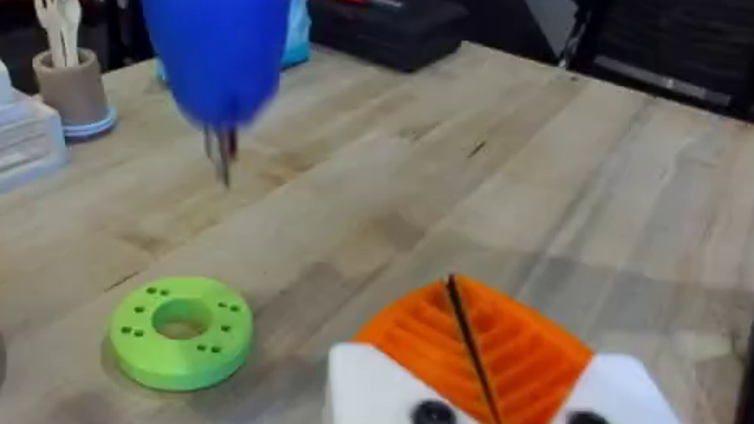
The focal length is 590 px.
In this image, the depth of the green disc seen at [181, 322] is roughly 39.1 cm.
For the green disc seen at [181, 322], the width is 8.7 cm.
